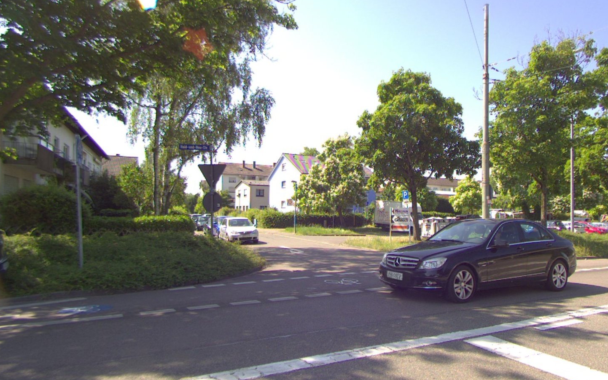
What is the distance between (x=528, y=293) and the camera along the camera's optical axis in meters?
7.50

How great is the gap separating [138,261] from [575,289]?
9156mm

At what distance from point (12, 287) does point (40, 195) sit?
6373mm

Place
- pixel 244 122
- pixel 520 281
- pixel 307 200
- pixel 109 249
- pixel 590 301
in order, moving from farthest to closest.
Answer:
pixel 307 200 > pixel 244 122 > pixel 109 249 > pixel 520 281 > pixel 590 301

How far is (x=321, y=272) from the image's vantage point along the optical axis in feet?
34.4

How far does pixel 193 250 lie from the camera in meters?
10.7

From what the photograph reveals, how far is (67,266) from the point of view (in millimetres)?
8514

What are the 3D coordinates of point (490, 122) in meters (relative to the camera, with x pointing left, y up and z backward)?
(-8.59, 3.02, -18.77)

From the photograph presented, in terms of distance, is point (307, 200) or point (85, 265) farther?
point (307, 200)

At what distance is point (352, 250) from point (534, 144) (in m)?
9.37

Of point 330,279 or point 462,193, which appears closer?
point 330,279

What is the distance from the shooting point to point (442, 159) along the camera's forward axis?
25643 mm

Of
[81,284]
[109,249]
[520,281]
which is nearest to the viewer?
[520,281]

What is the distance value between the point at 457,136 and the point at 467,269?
18.5 meters

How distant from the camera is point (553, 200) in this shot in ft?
172

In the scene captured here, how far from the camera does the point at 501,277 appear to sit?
7.26m

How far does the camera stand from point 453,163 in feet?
84.7

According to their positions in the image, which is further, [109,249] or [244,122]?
[244,122]

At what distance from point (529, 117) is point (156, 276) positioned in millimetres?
16583

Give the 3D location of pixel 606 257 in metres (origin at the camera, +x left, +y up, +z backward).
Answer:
(-11.73, -2.51, -15.30)

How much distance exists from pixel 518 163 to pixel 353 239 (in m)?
9.09

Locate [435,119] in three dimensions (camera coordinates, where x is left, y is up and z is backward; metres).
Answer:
(-7.24, 3.71, -22.54)

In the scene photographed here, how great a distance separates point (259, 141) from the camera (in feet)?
66.5
